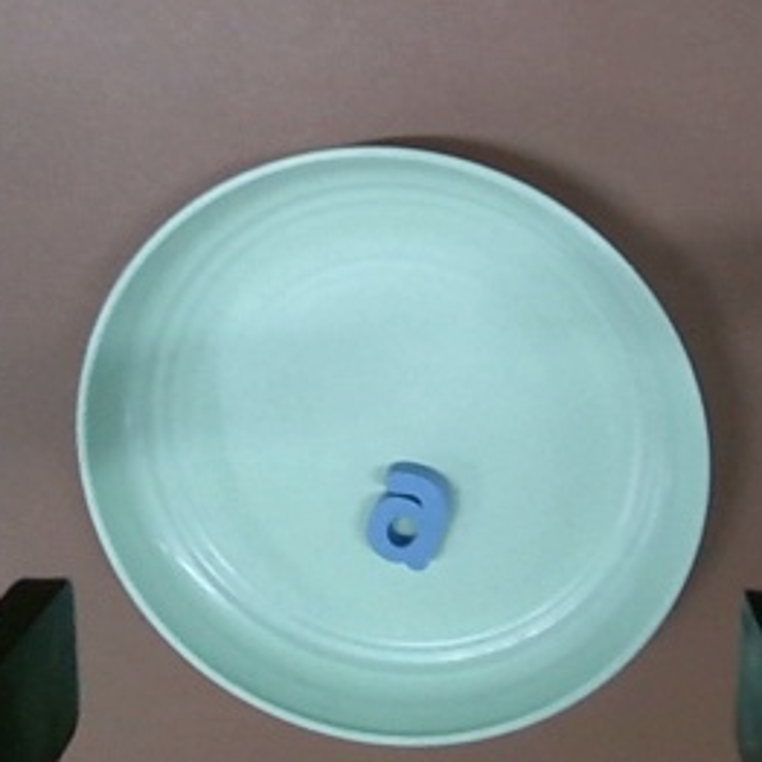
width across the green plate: 19.8 centimetres.
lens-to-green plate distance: 36.5 centimetres.
